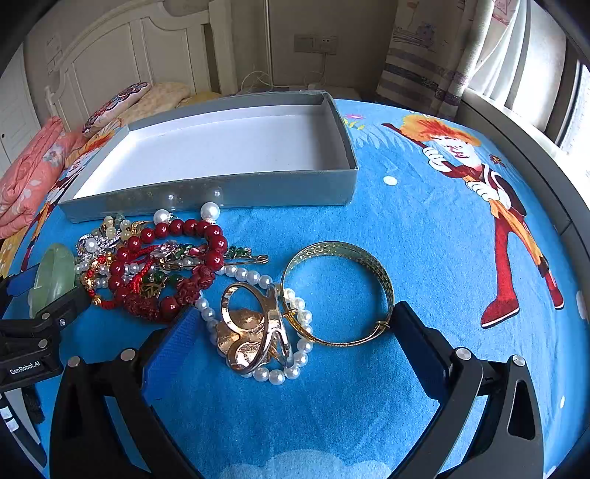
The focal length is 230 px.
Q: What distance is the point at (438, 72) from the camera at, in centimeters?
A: roughly 41.0 centimeters
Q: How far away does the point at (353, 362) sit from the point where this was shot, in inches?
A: roughly 3.9 inches
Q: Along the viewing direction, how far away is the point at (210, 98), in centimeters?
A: roughly 76.4 centimeters
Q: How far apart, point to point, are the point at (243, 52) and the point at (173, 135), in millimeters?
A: roughly 818 millimeters
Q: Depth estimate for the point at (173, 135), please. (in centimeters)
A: roughly 24.1 centimeters
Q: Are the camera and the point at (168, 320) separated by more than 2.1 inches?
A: yes
